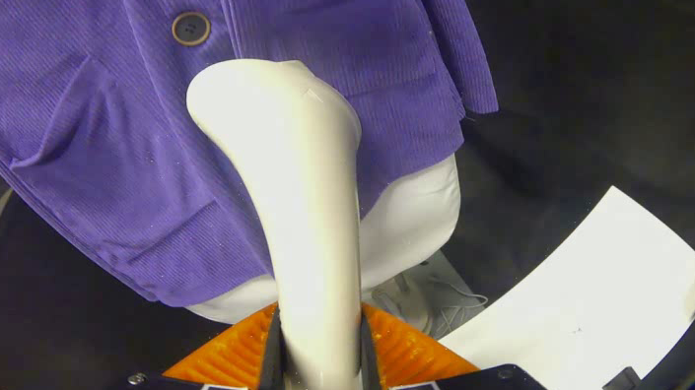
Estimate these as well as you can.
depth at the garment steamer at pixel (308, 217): 12 centimetres
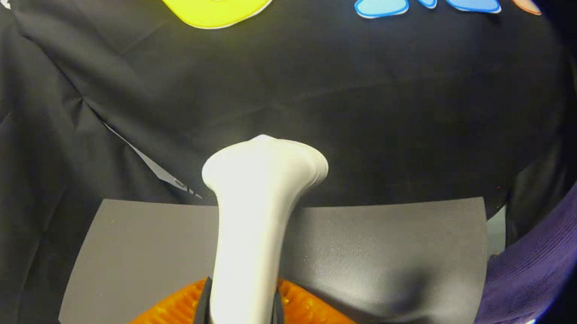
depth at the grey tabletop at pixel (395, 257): 15 centimetres
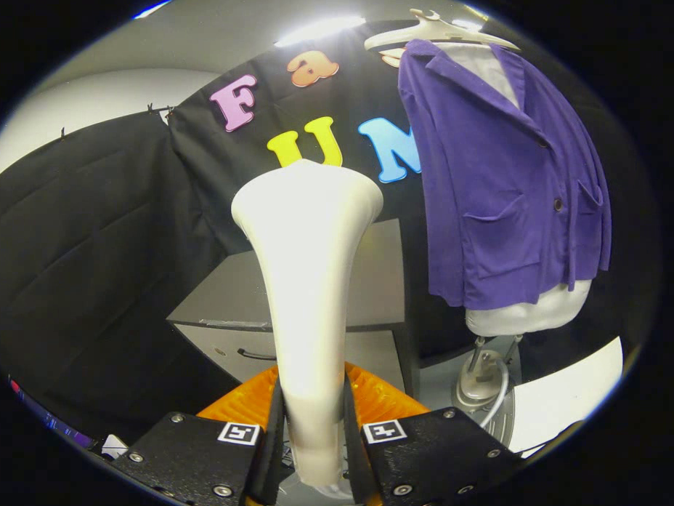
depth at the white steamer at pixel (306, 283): 11 centimetres
